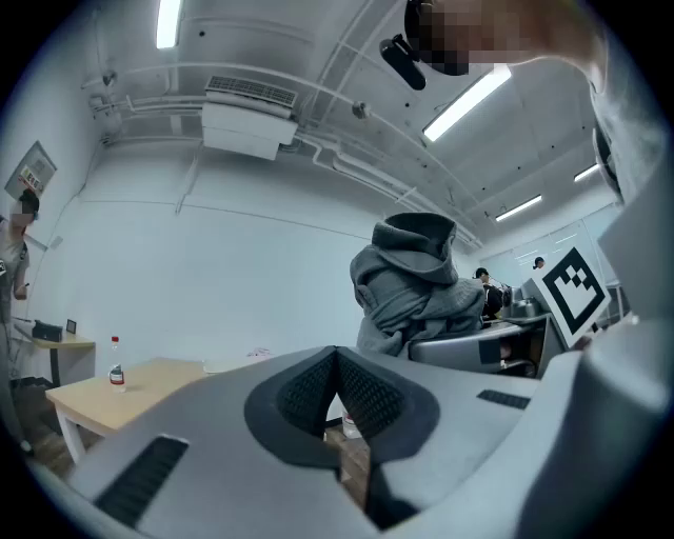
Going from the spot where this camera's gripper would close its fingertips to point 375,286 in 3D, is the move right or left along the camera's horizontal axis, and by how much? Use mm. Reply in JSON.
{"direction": "right", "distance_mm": 35}

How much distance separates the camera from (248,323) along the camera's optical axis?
123.6 centimetres

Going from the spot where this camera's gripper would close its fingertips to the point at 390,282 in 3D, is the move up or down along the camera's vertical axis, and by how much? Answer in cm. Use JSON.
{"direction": "up", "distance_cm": 3.8}

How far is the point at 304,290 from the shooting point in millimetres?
1578

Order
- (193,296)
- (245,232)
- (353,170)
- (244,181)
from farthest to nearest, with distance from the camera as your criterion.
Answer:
(353,170)
(244,181)
(245,232)
(193,296)

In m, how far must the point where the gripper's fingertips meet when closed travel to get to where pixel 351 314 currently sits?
1.714

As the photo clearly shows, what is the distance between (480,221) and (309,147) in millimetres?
5182

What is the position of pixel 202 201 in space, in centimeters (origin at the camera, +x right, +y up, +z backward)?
(-139.5, 69.3, -129.3)

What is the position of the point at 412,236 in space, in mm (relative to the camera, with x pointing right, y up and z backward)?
(81, 34, -160)

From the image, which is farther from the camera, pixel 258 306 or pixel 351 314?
pixel 351 314

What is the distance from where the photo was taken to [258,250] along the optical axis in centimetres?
146.6

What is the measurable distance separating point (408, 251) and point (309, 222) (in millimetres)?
1802

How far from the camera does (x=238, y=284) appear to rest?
4.229 ft

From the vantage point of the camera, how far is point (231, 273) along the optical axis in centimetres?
128.4

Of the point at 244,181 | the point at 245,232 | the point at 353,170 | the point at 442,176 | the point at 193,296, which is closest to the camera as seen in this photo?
the point at 193,296

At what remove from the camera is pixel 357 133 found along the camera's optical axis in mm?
2049

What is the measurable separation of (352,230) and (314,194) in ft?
2.327

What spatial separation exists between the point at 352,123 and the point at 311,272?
2.290m

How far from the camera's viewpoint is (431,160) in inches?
101.46

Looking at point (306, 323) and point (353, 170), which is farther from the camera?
point (353, 170)

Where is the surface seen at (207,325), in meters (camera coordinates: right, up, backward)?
(-1.071, -0.481, -1.067)

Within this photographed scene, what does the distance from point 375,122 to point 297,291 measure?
2.670 m

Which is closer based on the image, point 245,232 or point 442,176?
point 245,232

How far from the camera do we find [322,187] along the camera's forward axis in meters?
2.126

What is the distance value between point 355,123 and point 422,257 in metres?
2.801

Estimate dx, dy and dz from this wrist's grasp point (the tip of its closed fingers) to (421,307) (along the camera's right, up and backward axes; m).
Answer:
(0.074, 0.015, -0.031)

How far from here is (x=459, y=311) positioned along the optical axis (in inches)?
5.03
